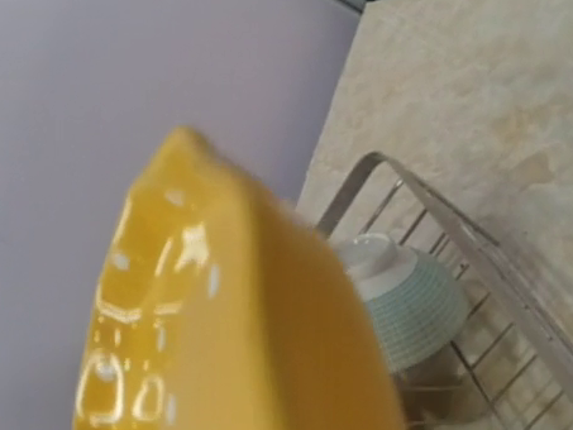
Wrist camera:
(1) Does this frame include the teal bowl? True or false?
Solution: True.
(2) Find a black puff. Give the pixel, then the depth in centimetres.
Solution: Not found.
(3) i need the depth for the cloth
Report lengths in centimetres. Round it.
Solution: Can't see any cloth.
